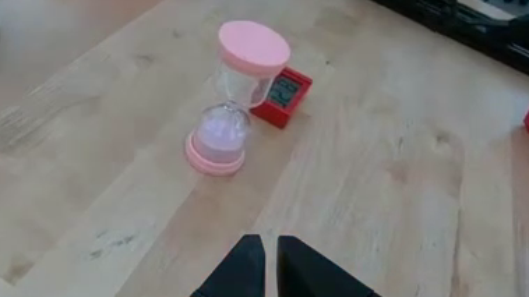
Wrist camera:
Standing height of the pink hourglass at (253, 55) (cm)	9.8
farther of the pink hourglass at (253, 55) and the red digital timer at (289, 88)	red digital timer
